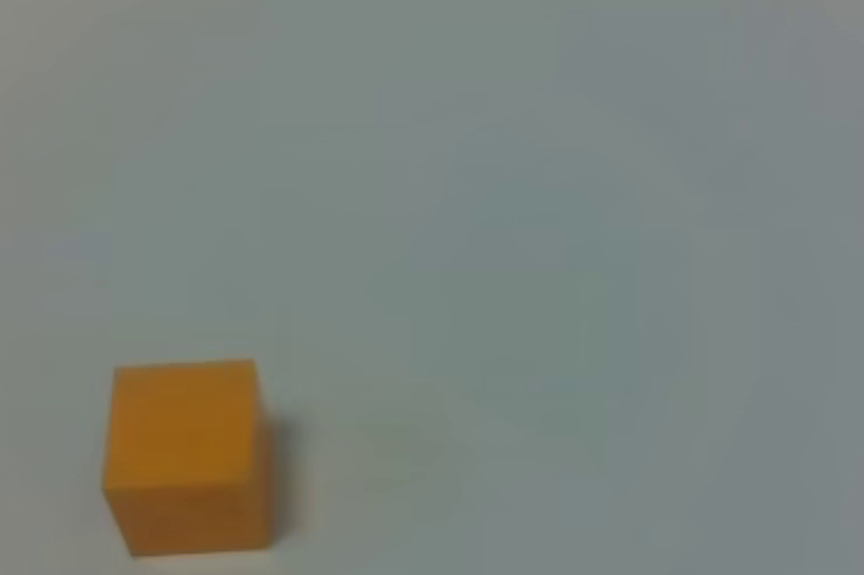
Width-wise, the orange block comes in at 4.9 centimeters.
